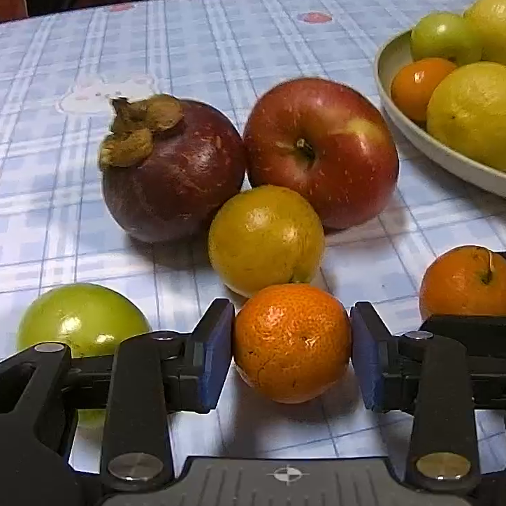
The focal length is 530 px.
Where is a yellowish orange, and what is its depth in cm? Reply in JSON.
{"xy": [264, 240], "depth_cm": 18.4}
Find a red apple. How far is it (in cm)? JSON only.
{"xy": [322, 150], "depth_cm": 20.6}
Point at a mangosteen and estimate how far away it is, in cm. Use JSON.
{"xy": [173, 170], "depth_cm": 19.4}
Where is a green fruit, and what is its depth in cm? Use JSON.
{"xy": [81, 321], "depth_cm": 14.9}
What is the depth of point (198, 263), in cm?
22.2
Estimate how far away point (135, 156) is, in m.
0.191
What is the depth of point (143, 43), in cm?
38.8
